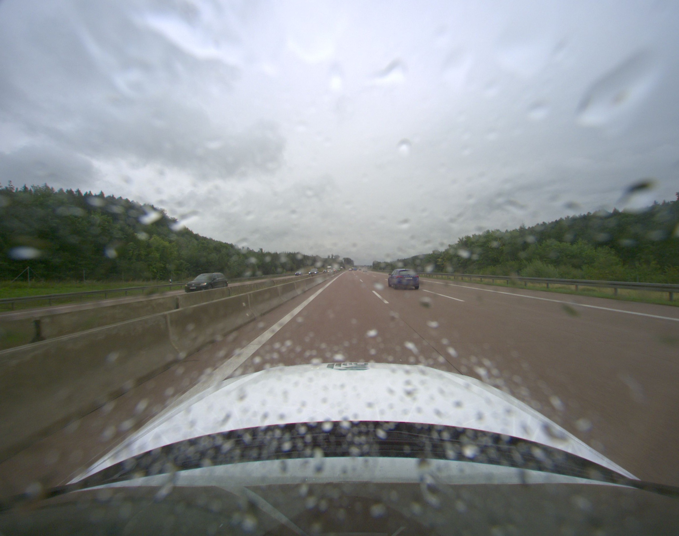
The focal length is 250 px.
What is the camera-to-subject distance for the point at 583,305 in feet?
31.9

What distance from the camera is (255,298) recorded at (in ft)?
27.8

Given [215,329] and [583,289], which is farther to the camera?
[583,289]

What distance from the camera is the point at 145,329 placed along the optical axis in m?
3.83

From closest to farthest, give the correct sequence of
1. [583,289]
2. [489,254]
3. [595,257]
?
[583,289]
[595,257]
[489,254]

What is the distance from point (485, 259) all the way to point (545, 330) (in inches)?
2888

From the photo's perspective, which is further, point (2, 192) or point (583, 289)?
point (2, 192)

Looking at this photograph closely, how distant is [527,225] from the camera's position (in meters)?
64.4

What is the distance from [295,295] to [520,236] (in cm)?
6950

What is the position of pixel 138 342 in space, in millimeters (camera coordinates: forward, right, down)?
(3685, -2989, 1097)

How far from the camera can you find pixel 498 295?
44.1 feet

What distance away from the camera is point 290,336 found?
568cm

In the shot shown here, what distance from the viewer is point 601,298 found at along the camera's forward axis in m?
11.4

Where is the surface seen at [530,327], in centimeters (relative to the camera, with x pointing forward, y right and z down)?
(631, 463, 150)

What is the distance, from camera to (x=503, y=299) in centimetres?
1163

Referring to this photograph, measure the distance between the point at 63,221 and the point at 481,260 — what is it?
8414 centimetres

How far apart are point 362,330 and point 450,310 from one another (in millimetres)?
4245

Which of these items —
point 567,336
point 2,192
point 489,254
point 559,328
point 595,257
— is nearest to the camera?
point 567,336

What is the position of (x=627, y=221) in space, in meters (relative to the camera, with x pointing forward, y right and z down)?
(48.55, 54.16, -8.41)

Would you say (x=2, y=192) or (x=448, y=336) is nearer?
(x=448, y=336)

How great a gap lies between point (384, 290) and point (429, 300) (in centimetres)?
547

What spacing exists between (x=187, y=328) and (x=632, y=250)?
228 feet

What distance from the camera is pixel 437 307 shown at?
9.44m
